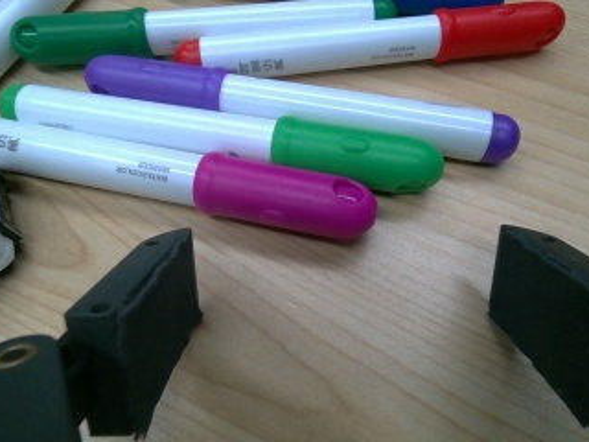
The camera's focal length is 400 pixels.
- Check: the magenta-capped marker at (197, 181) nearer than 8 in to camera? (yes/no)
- Yes.
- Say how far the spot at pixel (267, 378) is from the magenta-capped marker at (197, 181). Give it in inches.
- 2.1 in.
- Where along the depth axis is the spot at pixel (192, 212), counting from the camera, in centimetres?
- 12.0 cm.
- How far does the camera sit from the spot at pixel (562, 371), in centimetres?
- 6.9 cm.
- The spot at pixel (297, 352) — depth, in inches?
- 3.9 in.
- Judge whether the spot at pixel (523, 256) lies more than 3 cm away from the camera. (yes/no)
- Yes.
